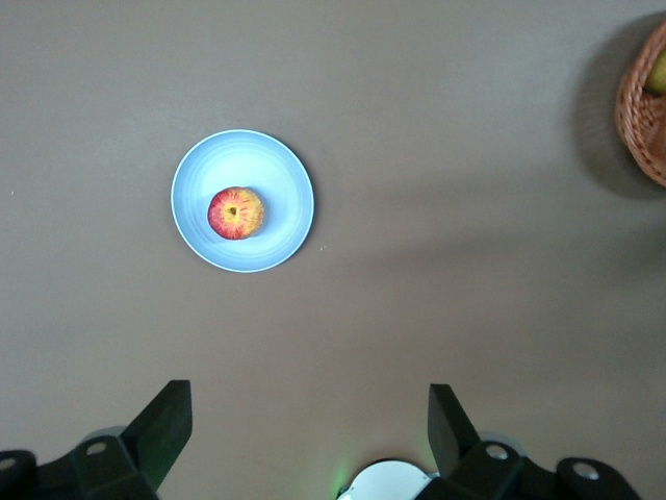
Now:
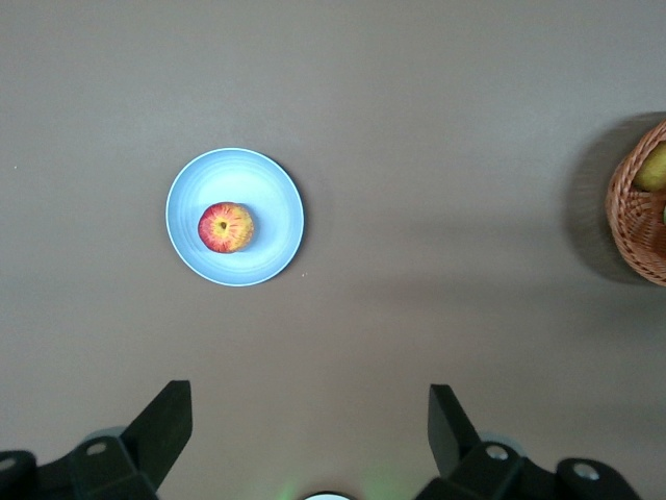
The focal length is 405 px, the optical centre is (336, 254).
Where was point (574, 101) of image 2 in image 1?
[569, 17]
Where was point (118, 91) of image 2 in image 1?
[99, 94]
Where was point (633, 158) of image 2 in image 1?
[640, 63]
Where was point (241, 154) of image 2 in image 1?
[238, 136]
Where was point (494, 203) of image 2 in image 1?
[502, 139]
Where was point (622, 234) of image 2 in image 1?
[639, 146]
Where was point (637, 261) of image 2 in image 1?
[657, 172]
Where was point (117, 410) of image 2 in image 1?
hidden
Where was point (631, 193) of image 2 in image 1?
[641, 102]
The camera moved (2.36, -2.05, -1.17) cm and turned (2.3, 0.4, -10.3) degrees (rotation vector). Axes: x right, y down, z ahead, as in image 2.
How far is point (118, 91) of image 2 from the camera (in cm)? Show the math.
Same point in image 1: (99, 94)
Lens distortion: small
Without the rotation = (99, 94) rotated by (-2.3, -0.4, 10.3) degrees = (130, 73)
Disparity in y = 73 − 91 = -18 px
Pixels from centre = 73 − 254 = -181 px
Depth = (focal length × move down − pixels from centre × move ahead) / disparity = (405 × (-2.05) − (-181) × (-1.17)) / (-18) = (-830.25 − 211.77) / (-18) = -1042.02 / (-18) = 57.9 cm
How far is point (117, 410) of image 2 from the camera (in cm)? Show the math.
Same point in image 1: hidden, so can't triangulate
Depth ≈ 66.2 cm
